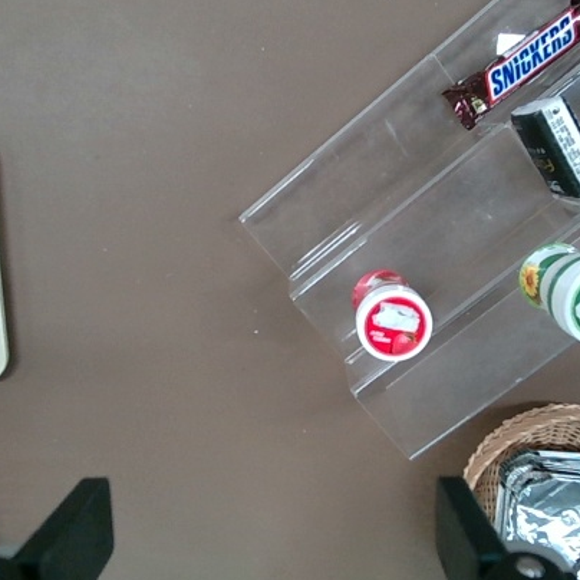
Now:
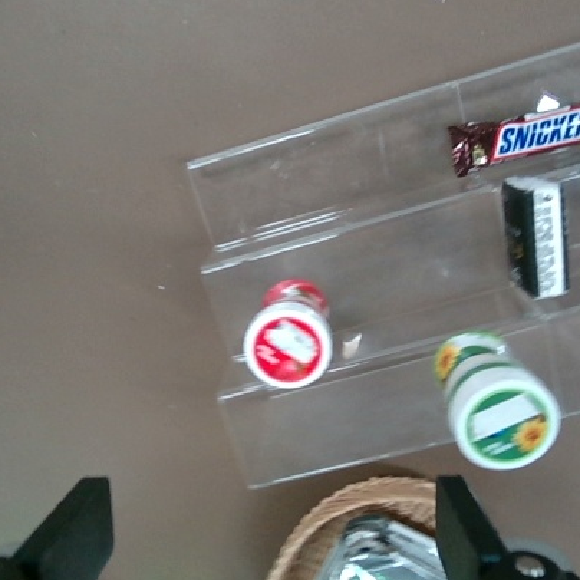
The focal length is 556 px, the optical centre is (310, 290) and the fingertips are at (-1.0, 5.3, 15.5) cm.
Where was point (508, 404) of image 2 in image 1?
out of view
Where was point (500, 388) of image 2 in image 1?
out of view
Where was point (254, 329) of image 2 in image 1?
[361, 321]
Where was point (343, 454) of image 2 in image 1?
[476, 397]
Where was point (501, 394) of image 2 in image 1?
out of view
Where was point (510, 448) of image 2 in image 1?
out of view
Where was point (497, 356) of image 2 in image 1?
[572, 255]
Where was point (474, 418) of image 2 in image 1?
[577, 310]
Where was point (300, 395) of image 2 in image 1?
[420, 363]
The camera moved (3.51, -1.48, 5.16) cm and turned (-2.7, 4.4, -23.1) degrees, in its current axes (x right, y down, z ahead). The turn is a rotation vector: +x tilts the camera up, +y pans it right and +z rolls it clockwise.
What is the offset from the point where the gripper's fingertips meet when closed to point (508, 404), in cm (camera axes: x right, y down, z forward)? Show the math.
Same point in image 1: out of view, so can't triangulate
Depth ~ 29.4 cm
Right of the camera = (x - centre x) * depth / focal length = (508 - 310) * 29.4 / 556 = 10.5 cm
Down from the camera = (y - centre y) * depth / focal length = (404 - 290) * 29.4 / 556 = 6.0 cm
Offset = (right, down, depth) - fingertips = (10.5, 6.0, 29.4) - (-1.0, 5.3, 15.5) = (11.5, 0.7, 13.9) cm
Between the fingers? no
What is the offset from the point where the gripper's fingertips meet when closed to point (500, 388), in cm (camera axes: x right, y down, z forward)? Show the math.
Same point in image 1: out of view, so can't triangulate
Depth ~ 29.3 cm
Right of the camera = (x - centre x) * depth / focal length = (500 - 310) * 29.3 / 556 = 10.0 cm
Down from the camera = (y - centre y) * depth / focal length = (388 - 290) * 29.3 / 556 = 5.2 cm
Offset = (right, down, depth) - fingertips = (10.0, 5.2, 29.3) - (-1.0, 5.3, 15.5) = (11.0, -0.1, 13.8) cm
Between the fingers? no
